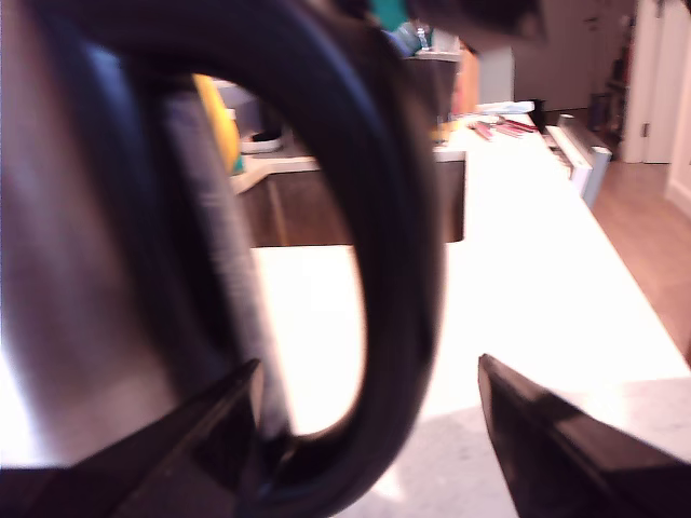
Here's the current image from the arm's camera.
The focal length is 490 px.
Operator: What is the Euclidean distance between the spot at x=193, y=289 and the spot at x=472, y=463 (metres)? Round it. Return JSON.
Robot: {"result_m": 0.18}
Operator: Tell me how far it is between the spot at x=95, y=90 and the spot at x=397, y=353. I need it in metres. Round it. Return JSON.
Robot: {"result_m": 0.09}
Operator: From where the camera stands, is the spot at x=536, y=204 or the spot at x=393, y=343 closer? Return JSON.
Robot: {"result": "spot at x=393, y=343"}
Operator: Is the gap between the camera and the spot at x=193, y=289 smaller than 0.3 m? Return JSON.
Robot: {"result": true}
